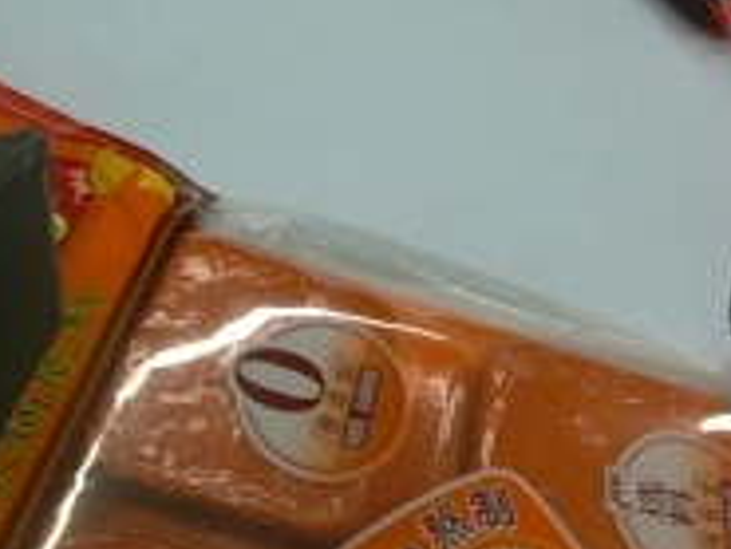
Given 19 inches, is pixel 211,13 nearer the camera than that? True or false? true
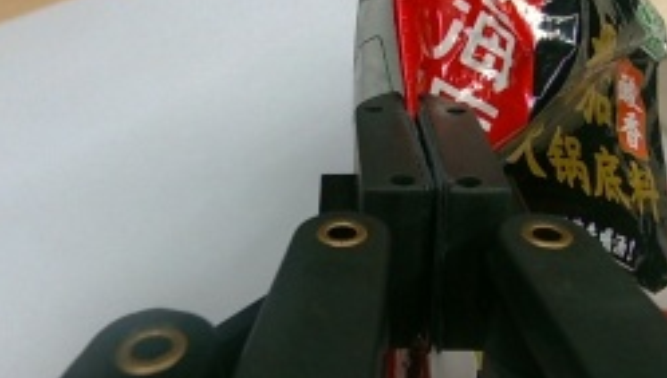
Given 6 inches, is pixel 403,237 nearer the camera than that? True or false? true
